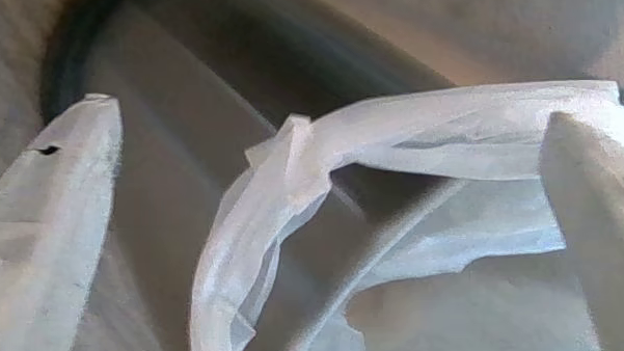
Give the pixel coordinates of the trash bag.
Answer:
(433, 339)

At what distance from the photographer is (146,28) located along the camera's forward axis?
35.9 centimetres

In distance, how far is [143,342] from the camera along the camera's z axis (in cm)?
52.9

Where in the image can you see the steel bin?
(225,48)

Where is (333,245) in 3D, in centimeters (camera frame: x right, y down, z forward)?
(0.5, 1.7, 16.5)

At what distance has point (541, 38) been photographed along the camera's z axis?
594 mm

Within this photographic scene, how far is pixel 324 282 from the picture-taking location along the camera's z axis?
0.163m

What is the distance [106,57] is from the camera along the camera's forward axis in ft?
1.244

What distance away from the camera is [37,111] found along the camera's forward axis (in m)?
0.417

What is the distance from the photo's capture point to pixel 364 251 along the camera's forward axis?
6.33 inches

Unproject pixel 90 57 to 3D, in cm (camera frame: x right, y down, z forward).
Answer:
(-13.5, -7.1, 39.8)

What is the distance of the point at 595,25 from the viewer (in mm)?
618
